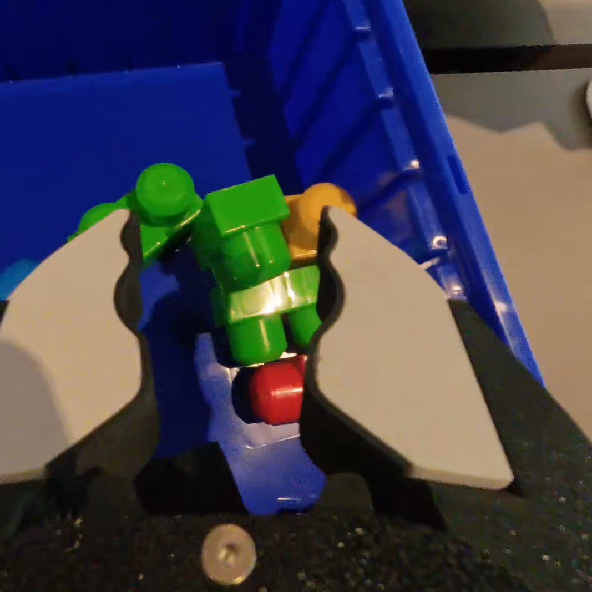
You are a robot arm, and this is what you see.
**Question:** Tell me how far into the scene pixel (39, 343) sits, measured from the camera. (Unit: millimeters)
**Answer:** 80 mm

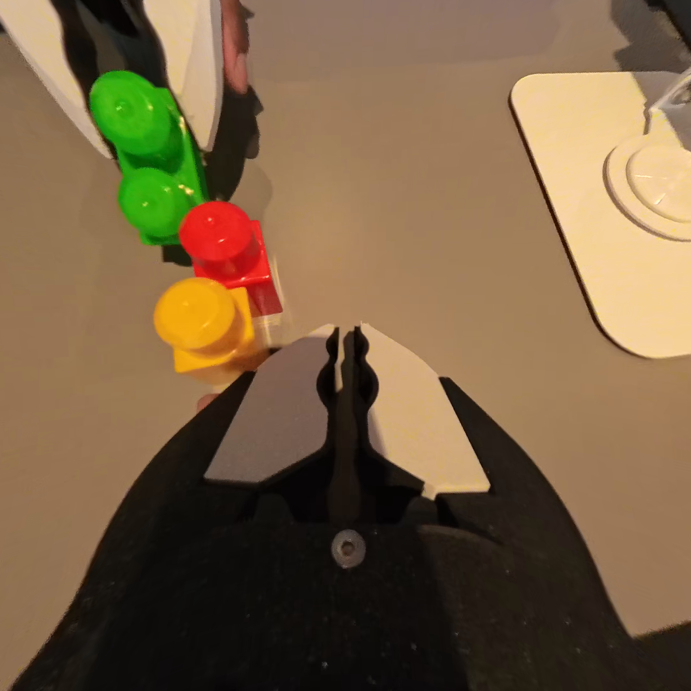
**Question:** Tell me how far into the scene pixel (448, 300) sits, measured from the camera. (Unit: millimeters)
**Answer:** 171 mm

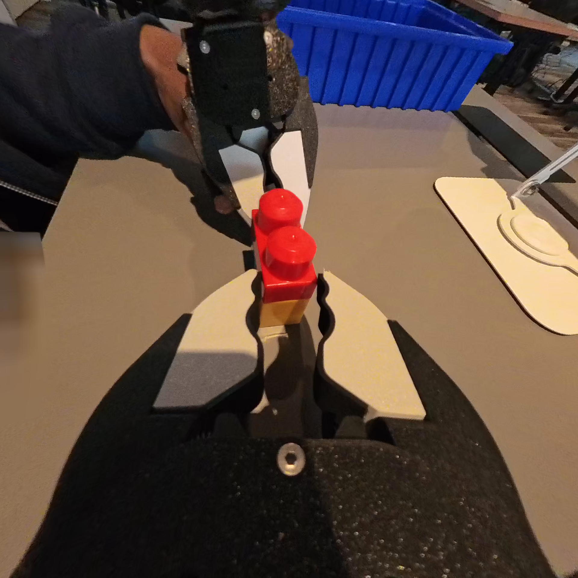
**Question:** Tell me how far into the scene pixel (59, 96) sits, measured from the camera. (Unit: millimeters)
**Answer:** 205 mm

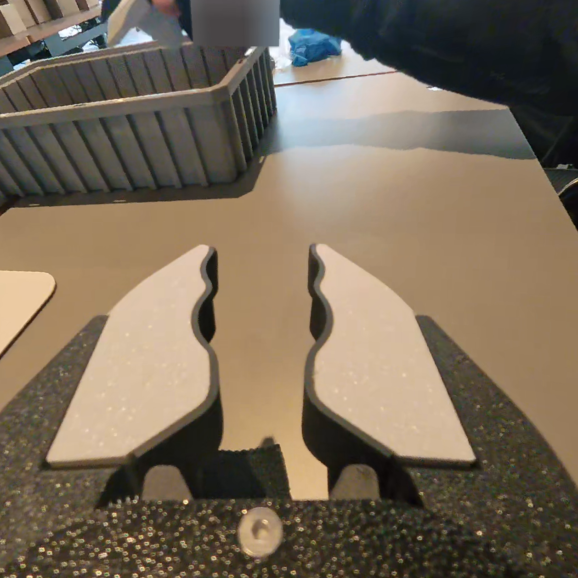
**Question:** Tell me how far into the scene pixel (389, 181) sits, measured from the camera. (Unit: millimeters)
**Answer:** 365 mm

